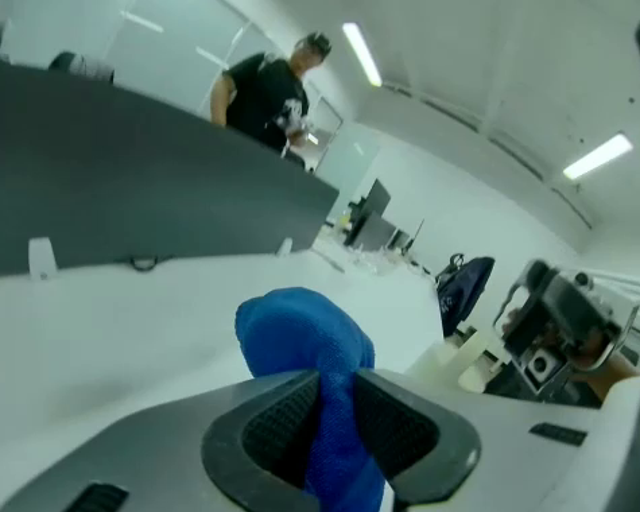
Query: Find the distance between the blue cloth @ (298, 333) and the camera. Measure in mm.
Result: 101 mm
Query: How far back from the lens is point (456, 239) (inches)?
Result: 119.2 in
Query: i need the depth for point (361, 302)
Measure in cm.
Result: 60.4 cm
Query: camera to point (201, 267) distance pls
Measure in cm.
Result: 37.7 cm
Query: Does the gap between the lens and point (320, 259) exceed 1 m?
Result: no
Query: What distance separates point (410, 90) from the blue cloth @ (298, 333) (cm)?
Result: 455.3 cm
